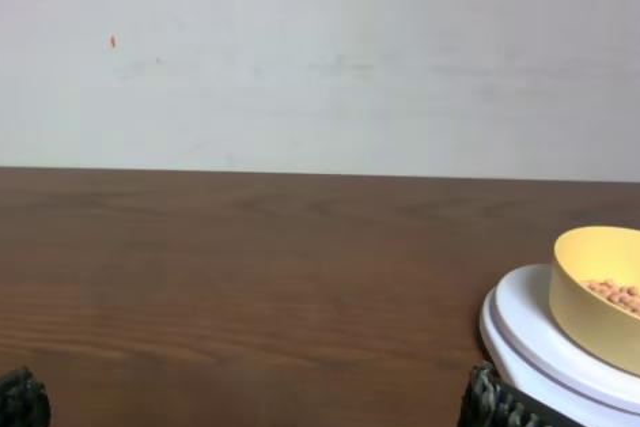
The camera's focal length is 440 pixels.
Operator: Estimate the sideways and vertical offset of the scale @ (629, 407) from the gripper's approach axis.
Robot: right by 21.8 cm, then down by 12.6 cm
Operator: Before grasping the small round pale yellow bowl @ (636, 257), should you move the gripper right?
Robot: yep
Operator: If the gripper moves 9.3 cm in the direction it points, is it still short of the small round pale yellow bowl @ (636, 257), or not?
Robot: yep
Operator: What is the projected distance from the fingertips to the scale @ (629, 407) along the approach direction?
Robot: roughly 11.8 cm
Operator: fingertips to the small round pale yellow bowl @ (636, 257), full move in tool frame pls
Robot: right by 27.4 cm, then down by 7.5 cm, then forward by 21.0 cm
